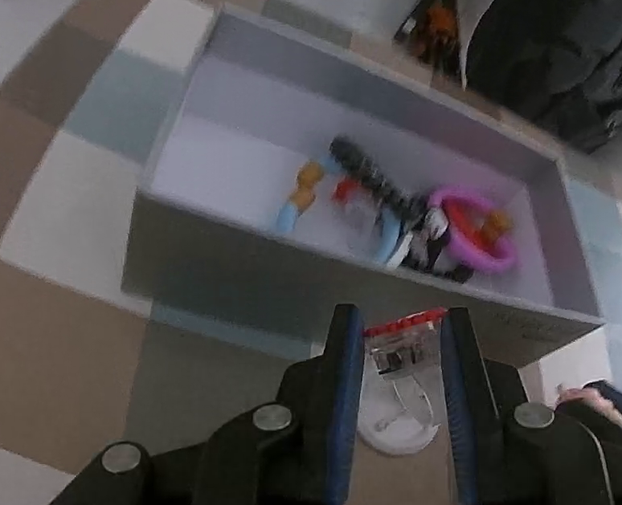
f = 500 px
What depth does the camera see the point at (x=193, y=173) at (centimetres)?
Estimated at 20.5 cm.
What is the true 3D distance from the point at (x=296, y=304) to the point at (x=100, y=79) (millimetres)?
roughly 141 mm
